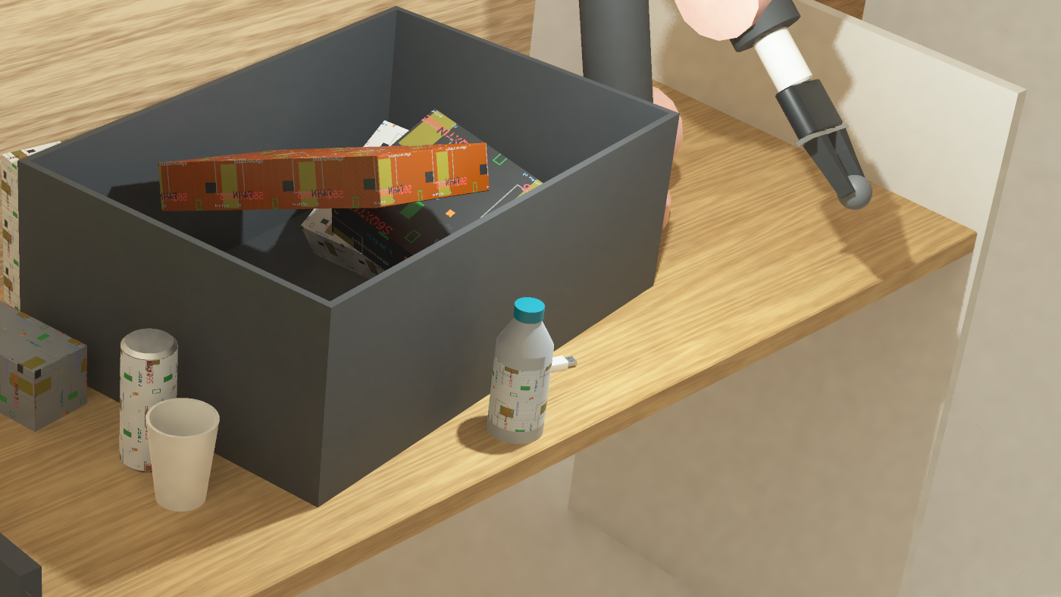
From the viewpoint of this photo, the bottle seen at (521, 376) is 2.10 metres away.
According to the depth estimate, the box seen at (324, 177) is 2.08 metres from the camera.
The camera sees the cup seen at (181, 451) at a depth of 1.94 metres.
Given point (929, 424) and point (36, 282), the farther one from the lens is point (929, 424).
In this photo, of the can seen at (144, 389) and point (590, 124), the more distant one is point (590, 124).
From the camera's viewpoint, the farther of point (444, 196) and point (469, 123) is point (469, 123).
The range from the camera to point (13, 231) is 2.22 metres.
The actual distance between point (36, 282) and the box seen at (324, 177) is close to 0.32 metres.
